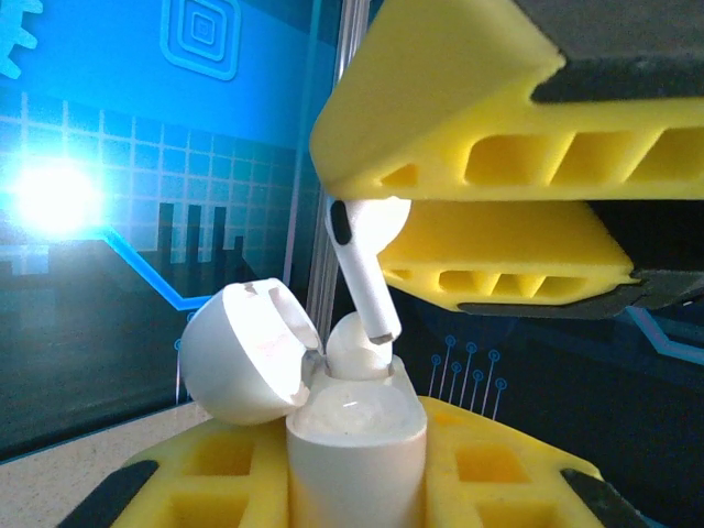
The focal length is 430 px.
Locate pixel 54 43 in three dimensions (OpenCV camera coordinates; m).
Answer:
(-0.319, -0.236, 0.455)

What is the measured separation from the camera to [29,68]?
0.44 metres

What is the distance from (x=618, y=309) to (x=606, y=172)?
5.4 centimetres

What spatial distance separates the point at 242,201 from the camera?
677mm

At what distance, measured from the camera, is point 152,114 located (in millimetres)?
546

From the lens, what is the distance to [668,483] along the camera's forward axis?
510mm

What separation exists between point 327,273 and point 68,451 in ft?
1.56

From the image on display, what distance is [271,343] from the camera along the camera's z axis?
0.06m

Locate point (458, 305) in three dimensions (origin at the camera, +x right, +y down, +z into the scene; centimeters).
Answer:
(2.6, 1.0, 10.4)

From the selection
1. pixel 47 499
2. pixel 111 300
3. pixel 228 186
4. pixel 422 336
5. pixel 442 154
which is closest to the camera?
pixel 442 154

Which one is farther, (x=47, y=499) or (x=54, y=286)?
(x=54, y=286)

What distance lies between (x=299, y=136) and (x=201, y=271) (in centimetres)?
28.3

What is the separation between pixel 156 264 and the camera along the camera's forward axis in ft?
1.93

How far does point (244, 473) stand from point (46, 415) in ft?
1.94

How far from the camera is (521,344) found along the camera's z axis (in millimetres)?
615

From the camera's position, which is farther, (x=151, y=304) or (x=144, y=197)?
(x=151, y=304)

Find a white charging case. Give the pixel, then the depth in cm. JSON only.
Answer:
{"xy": [358, 440], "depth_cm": 5.5}

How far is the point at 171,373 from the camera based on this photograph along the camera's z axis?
63.8cm
